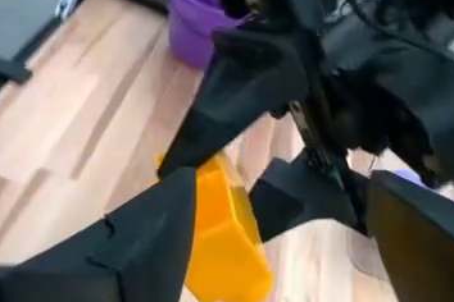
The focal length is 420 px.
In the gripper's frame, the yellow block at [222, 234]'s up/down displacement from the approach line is 3.9 cm down.
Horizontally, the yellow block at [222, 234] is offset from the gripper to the left.
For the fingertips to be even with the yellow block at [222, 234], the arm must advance 3.2 cm.
